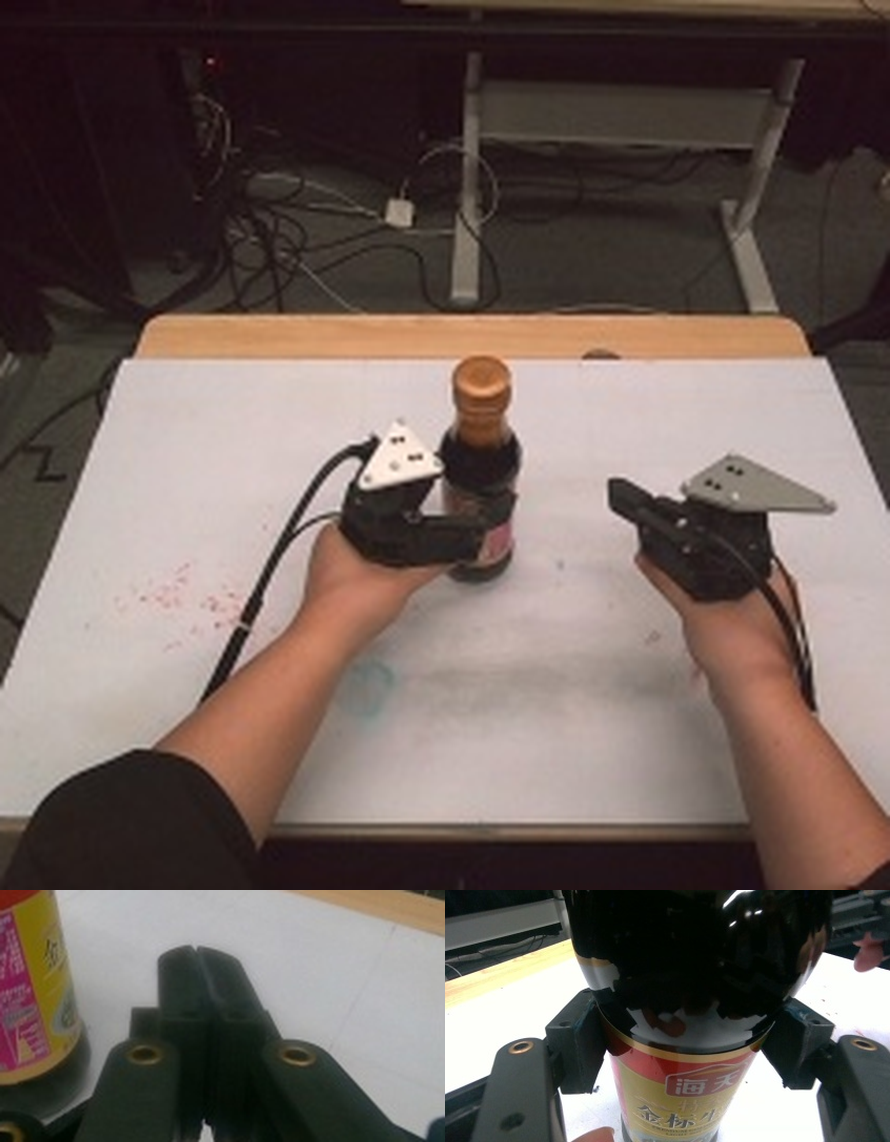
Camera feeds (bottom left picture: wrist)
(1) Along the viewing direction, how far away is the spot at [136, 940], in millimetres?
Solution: The spot at [136, 940] sits about 326 mm away.
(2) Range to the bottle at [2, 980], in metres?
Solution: About 0.151 m from the camera.
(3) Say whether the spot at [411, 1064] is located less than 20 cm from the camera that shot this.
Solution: No
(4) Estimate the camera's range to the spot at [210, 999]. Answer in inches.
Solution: Maybe 3.4 in.
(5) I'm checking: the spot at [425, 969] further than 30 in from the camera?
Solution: No
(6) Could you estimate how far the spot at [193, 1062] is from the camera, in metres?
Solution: Looks like 0.082 m.
